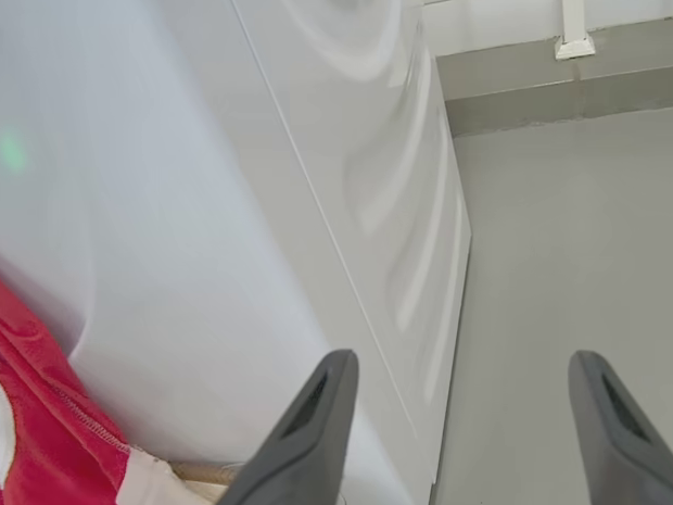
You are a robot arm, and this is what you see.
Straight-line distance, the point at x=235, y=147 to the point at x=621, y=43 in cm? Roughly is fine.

104 cm

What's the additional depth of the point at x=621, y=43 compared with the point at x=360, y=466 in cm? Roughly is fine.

63 cm

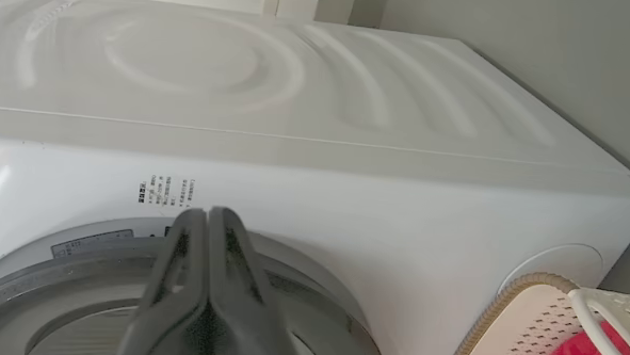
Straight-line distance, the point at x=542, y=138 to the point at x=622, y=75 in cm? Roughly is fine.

11 cm

